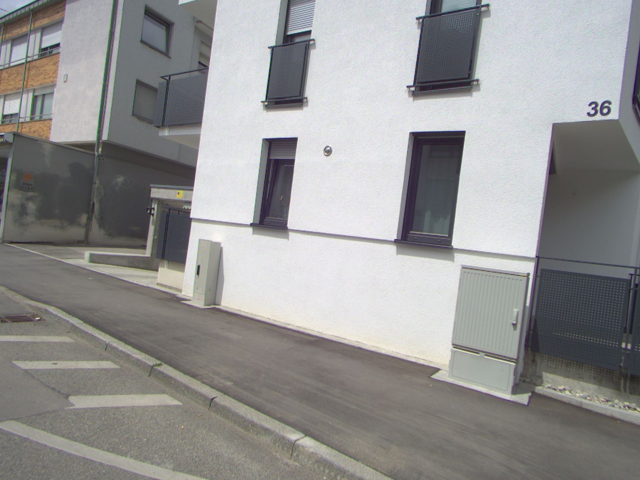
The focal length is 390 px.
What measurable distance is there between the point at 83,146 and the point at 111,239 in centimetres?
387

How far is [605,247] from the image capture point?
6.48 metres

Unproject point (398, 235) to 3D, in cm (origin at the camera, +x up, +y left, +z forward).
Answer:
(6, -118, 588)

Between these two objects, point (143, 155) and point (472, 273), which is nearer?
point (472, 273)

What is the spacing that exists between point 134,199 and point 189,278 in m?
9.73

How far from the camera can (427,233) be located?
5964 mm

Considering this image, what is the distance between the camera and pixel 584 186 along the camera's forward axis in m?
6.74

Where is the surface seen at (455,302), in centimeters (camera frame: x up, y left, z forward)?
(-83, -186, 536)

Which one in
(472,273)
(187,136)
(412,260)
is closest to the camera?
(472,273)

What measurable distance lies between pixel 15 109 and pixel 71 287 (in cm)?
1708

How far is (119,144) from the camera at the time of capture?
599 inches

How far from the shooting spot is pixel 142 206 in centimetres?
1665

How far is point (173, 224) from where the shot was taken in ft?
29.1

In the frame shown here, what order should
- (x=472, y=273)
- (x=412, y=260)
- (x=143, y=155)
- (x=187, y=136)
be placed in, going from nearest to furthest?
(x=472, y=273) → (x=412, y=260) → (x=187, y=136) → (x=143, y=155)

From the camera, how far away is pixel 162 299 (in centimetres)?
775

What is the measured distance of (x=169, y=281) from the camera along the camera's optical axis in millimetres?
8911

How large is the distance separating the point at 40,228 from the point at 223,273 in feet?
31.8

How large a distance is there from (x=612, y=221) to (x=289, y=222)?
542 cm

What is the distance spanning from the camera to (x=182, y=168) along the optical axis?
59.6 feet

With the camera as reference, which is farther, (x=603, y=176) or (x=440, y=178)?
(x=603, y=176)

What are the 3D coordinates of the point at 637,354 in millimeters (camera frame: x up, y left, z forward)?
(-1222, -3516, 4255)

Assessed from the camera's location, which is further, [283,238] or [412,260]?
[283,238]

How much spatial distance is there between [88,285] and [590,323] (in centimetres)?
887
